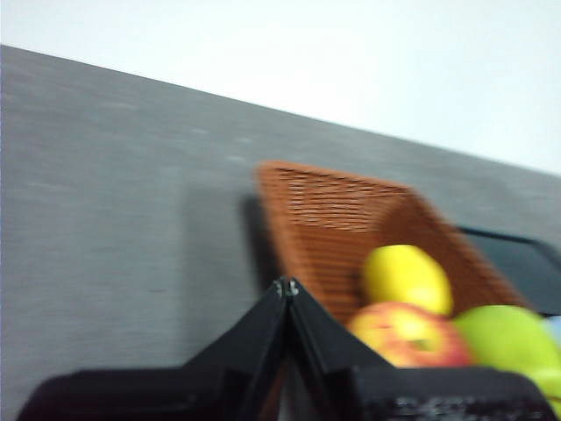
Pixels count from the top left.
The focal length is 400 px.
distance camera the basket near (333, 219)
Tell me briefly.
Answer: The camera is separated from the basket near (333, 219) by 425 mm.
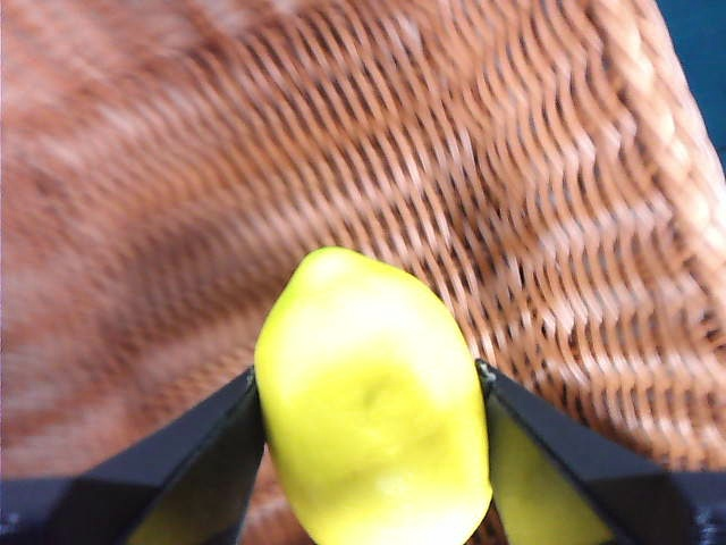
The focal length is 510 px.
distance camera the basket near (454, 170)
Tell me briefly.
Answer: The camera is separated from the basket near (454, 170) by 169 mm.
